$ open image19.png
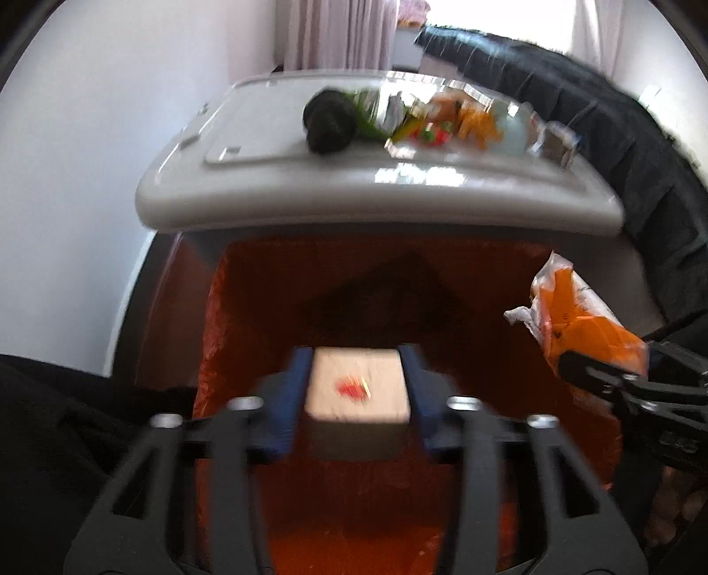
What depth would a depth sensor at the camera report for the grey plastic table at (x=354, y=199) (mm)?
197 millimeters.
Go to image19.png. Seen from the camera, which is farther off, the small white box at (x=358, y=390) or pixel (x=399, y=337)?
Pixel (x=399, y=337).
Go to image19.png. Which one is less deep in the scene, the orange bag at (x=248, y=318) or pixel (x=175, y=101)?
The orange bag at (x=248, y=318).
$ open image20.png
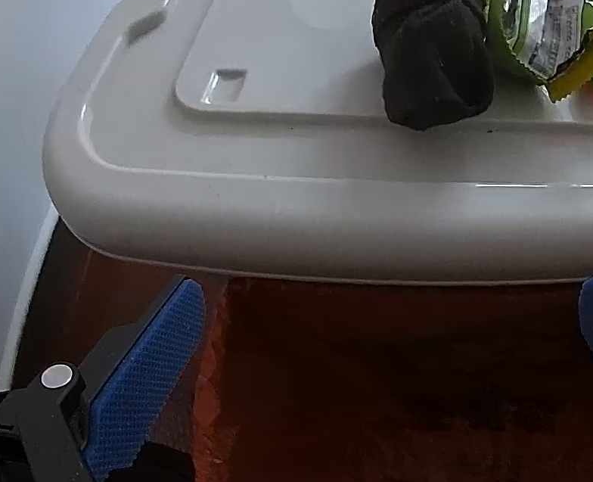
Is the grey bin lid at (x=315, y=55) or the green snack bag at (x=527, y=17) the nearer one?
The green snack bag.
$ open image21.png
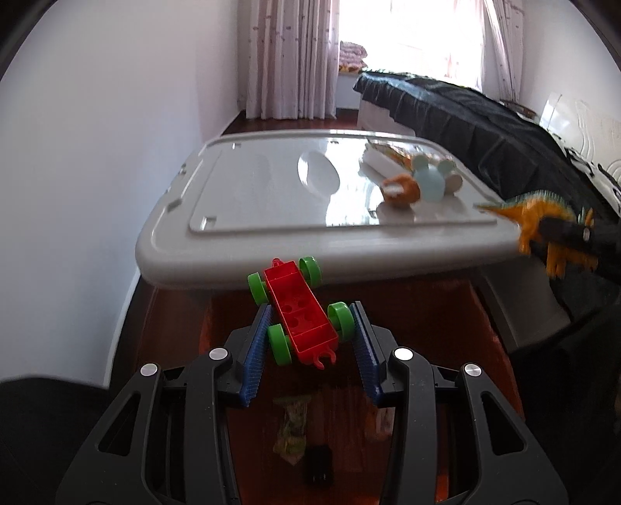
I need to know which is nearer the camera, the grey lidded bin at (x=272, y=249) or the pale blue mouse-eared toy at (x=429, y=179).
The grey lidded bin.
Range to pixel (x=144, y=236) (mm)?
261 millimeters.
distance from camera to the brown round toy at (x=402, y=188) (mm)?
308 millimeters.
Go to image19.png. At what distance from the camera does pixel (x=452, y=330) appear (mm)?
378 millimeters.
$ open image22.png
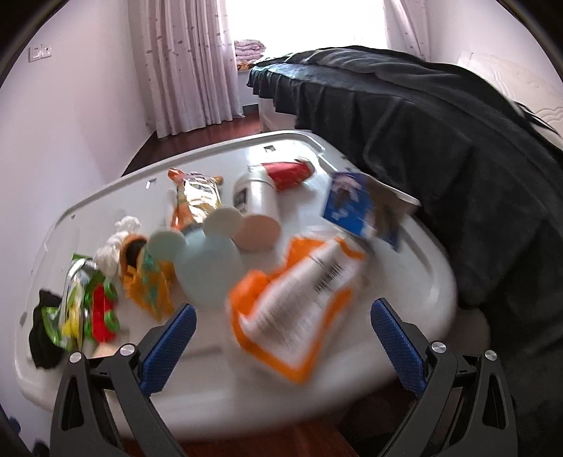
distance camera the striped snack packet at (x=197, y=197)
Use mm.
209 millimeters.
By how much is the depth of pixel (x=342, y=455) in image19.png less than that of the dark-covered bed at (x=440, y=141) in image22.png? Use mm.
93 millimeters.
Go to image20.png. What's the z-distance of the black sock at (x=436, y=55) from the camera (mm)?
160 millimeters.
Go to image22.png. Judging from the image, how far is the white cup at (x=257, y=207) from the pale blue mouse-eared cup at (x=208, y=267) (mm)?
67 millimeters.
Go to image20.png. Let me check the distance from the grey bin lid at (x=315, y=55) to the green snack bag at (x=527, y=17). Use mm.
109 millimeters.
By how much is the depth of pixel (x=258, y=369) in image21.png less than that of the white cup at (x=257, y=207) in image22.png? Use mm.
101 millimeters.
